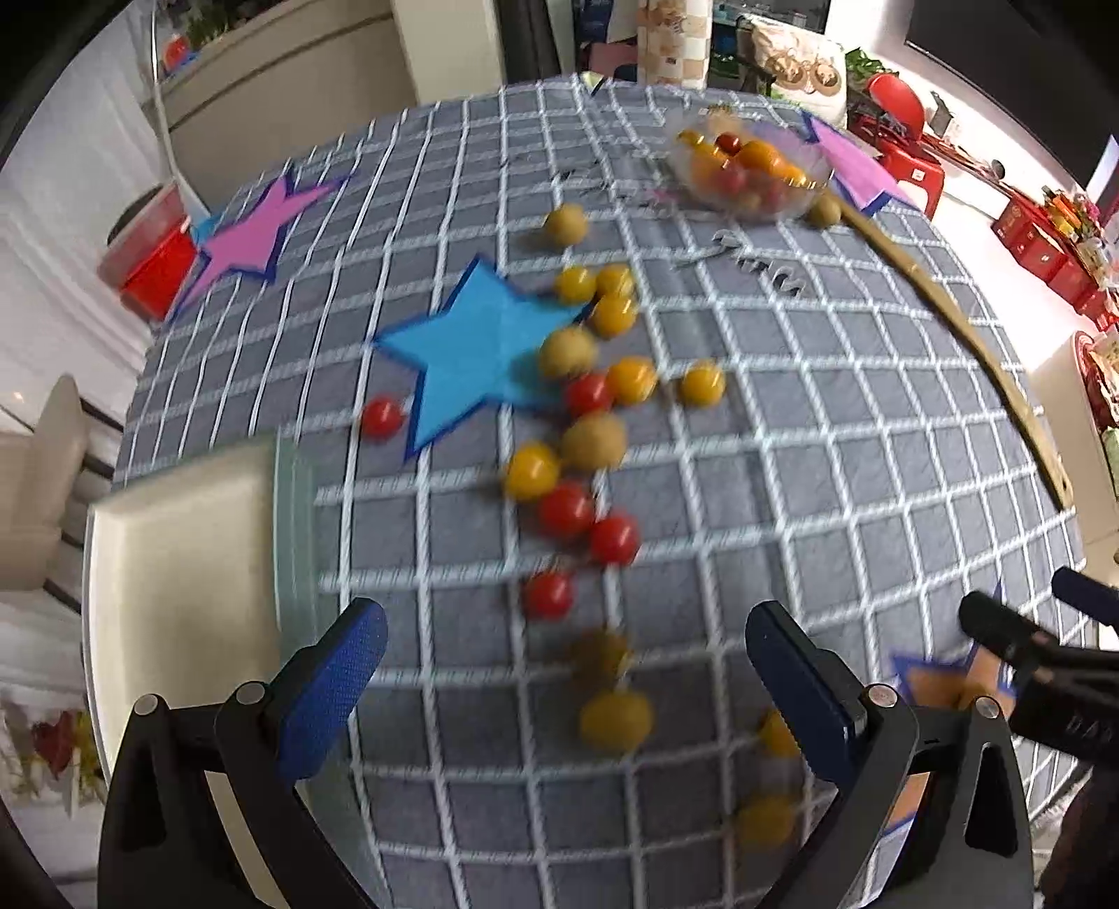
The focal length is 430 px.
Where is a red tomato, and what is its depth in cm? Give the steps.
Pixel: (615, 538)
Edges: (615, 511), (615, 564)
Span in pixels = 564 - 511 = 53 px
Physical span ~ 2.1 cm
Distance = focal length * physical span / span in pixels = 430 * 2.1 / 53 = 17.0 cm
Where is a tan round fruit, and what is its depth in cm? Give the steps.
Pixel: (596, 443)
Edges: (560, 448), (626, 436)
Span in pixels = sqrt((626 - 560)**2 + (448 - 436)**2) = 67 px
Physical span ~ 2.9 cm
Distance = focal length * physical span / span in pixels = 430 * 2.9 / 67 = 18.6 cm
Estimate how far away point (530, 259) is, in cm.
23.8
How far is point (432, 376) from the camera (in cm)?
21.1
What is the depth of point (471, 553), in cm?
17.8
